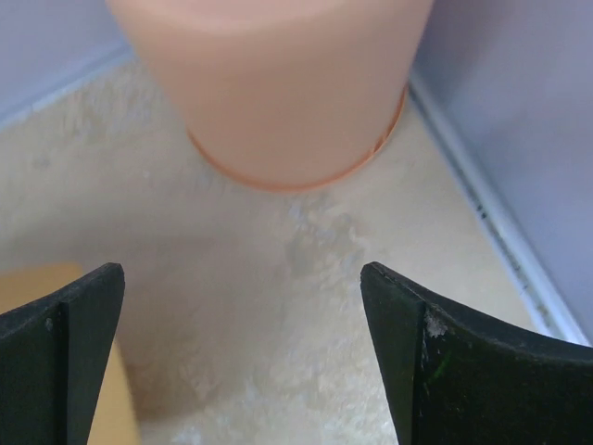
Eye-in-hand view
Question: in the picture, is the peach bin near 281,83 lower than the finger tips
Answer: No

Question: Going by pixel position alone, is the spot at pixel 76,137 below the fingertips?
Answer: No

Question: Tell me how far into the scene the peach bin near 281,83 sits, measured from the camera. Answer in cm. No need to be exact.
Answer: About 22 centimeters

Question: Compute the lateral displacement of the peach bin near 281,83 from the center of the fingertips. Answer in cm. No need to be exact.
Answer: Right: 2 centimeters

